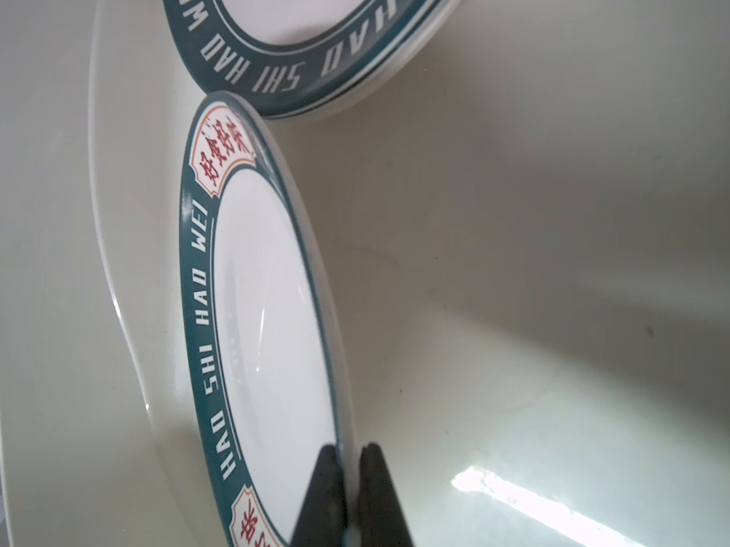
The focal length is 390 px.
### Say the depth of the spot at pixel (38, 391).
202 mm or so.

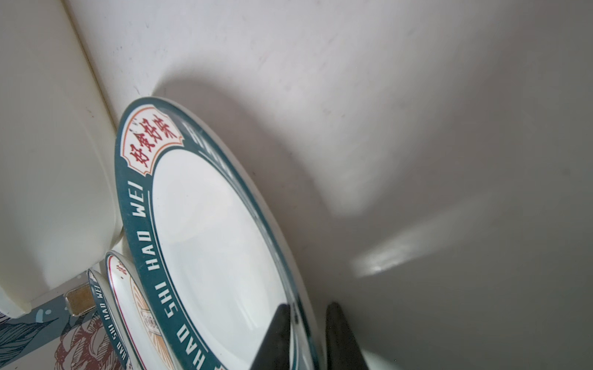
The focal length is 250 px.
### Say the depth of the spot at pixel (141, 61).
139 mm or so.

